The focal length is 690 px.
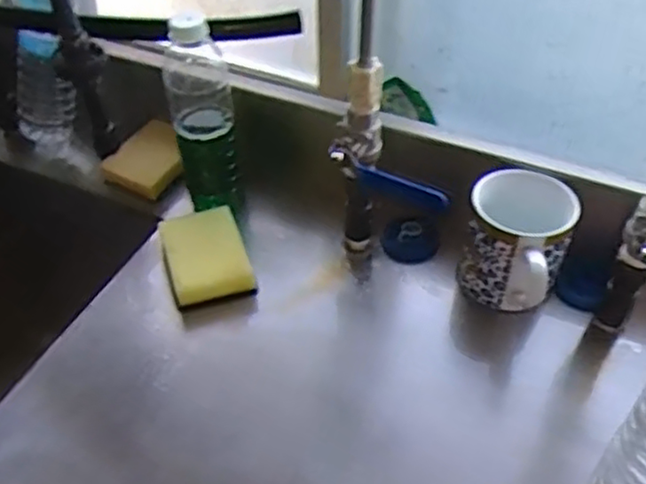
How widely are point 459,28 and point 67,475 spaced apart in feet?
1.75

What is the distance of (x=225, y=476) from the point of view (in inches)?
20.66

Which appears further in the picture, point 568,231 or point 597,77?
point 597,77

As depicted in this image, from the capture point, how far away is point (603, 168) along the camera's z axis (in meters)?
0.70

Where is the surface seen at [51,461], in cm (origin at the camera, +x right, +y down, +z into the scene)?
(-21.1, 17.0, 52.2)

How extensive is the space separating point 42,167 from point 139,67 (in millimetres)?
180

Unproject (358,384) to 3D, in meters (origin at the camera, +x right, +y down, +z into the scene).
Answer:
(0.033, 0.136, 0.654)

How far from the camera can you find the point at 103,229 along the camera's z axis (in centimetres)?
129.6

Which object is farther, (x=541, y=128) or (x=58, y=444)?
(x=541, y=128)

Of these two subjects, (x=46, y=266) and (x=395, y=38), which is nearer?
(x=395, y=38)

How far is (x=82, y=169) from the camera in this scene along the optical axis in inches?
32.98

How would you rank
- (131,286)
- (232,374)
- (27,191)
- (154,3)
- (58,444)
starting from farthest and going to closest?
(27,191) > (154,3) > (131,286) > (232,374) > (58,444)

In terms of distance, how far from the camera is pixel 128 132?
79.0 cm

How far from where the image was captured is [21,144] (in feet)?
2.62

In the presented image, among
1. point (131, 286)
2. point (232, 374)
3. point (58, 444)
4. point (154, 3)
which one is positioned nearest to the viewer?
point (58, 444)

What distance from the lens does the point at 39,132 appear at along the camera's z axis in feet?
2.60

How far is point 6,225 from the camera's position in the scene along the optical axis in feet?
3.67

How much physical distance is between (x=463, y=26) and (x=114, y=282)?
422mm

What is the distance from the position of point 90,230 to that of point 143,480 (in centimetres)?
83.4

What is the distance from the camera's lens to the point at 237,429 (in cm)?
55.7

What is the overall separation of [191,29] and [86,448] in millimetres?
365

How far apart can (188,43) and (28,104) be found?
0.26 meters

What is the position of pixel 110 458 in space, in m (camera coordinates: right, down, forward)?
(-0.166, 0.170, 0.528)
